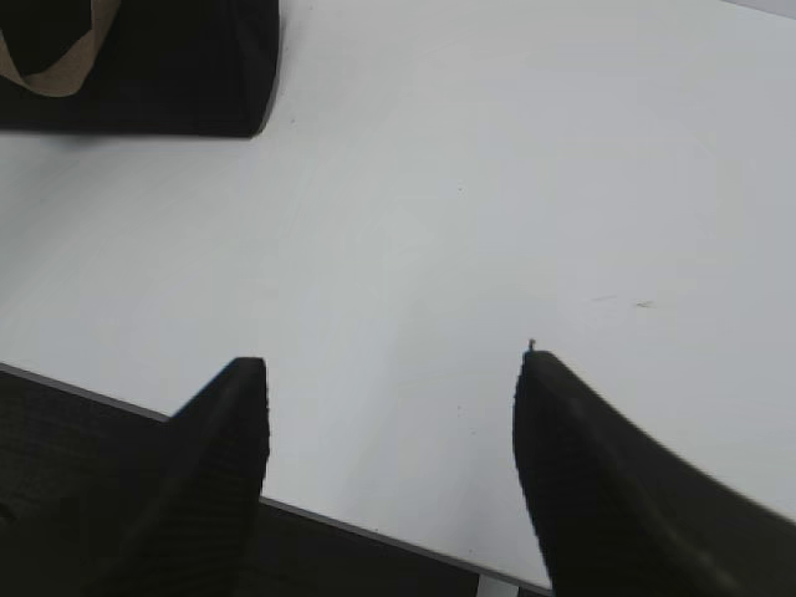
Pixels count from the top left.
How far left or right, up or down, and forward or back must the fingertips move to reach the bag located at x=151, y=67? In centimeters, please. 15.3 cm left / 3.1 cm up / 32.6 cm forward.
